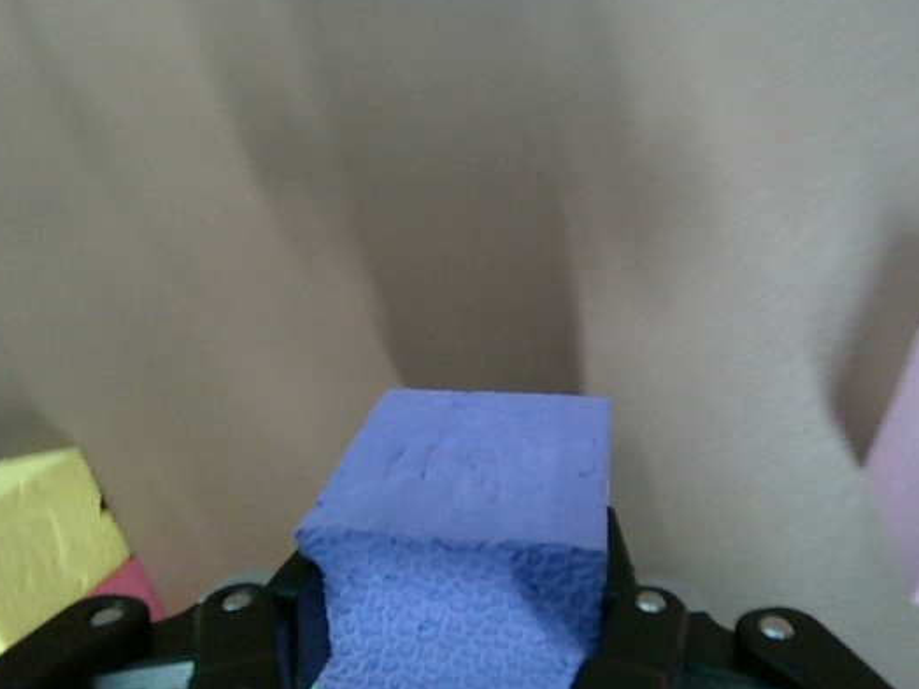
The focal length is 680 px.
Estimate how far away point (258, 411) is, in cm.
26.8
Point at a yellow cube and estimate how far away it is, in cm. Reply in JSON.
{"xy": [35, 539], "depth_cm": 27.7}
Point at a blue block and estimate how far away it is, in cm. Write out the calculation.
Position in the image: (451, 533)
Edge pixels: (306, 554), (605, 554)
Size in pixels = 605 - 306 = 299 px
True size ≈ 5.7 cm
Distance from the camera = focal length × true size / size in pixels = 680 × 5.7 / 299 = 13.0 cm
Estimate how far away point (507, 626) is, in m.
0.13
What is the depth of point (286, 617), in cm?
12.0
